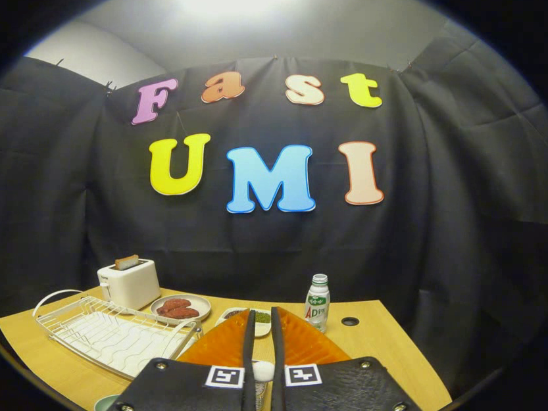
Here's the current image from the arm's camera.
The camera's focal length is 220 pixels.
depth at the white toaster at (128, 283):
50 cm
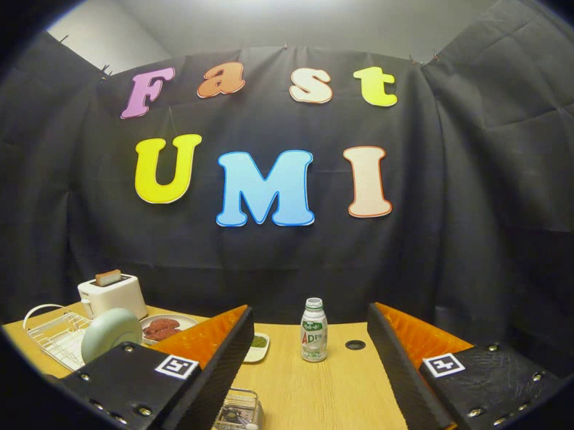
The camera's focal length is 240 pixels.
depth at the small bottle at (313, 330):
44 cm
